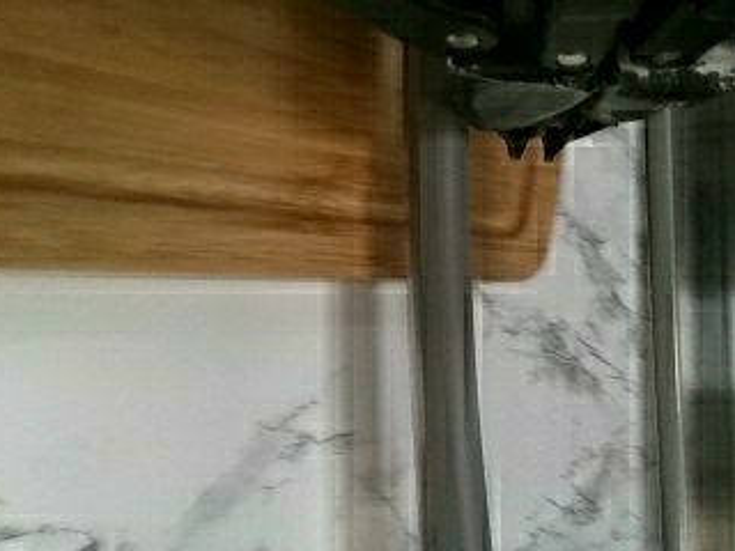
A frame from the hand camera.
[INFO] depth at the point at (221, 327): 7.2 inches
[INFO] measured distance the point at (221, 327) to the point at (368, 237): 1.8 inches
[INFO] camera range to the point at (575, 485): 11.1 inches
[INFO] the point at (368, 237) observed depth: 7.5 inches
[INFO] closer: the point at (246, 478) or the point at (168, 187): the point at (168, 187)
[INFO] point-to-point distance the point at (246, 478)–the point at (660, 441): 8.3 inches
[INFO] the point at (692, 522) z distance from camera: 12.0 inches
